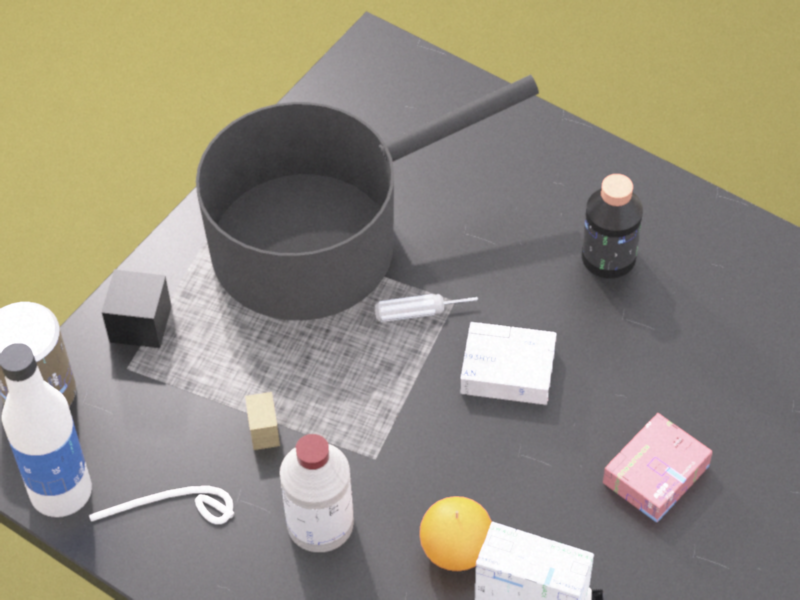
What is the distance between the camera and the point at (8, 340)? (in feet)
Around 5.8 feet.

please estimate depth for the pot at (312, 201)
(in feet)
Around 6.5 feet.

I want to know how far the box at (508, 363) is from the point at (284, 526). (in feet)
Around 0.9 feet.

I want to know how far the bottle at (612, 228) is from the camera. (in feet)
Around 6.1 feet.

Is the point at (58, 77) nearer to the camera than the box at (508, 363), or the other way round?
The box at (508, 363).

